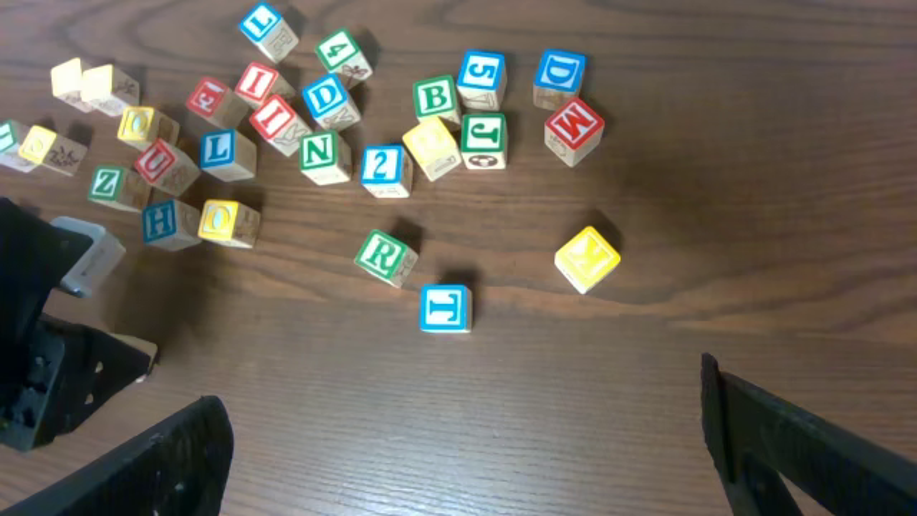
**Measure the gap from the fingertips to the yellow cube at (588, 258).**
223 millimeters.

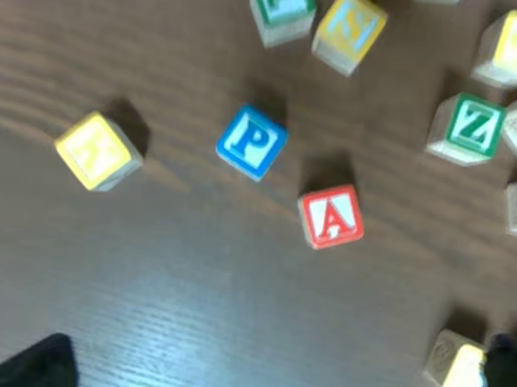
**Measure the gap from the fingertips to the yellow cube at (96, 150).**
192 millimeters.

